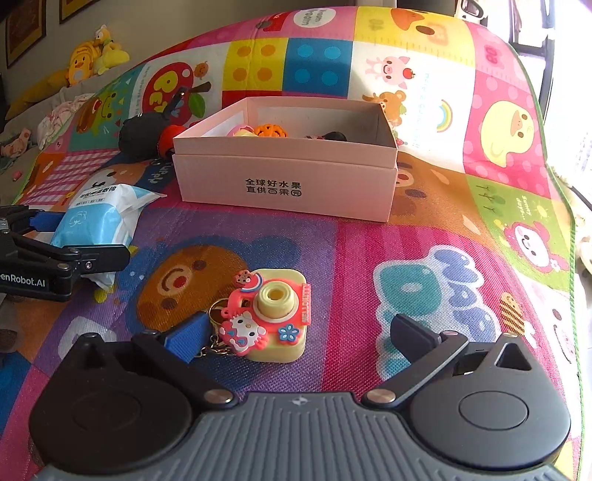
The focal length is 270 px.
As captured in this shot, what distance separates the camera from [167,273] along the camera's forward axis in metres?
0.187

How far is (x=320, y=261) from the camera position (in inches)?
7.74

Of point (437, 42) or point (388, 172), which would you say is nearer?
point (388, 172)

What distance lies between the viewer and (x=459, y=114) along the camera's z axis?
1.124ft

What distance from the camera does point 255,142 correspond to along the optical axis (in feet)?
0.679

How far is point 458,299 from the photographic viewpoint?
16.3 cm

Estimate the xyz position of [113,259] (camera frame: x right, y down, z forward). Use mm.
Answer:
(-125, 6, 157)

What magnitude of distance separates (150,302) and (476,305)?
0.731 ft

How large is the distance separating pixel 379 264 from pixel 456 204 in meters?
0.170

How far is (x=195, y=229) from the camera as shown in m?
0.227

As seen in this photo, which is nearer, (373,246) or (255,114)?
(373,246)

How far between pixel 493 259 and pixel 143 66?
0.645 m

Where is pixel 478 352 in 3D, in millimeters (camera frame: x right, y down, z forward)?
(60, 34, 73)

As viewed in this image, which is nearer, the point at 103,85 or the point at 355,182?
the point at 355,182

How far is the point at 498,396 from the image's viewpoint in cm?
4.7

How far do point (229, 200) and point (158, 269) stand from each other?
0.093 m

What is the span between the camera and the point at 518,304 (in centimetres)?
16.6
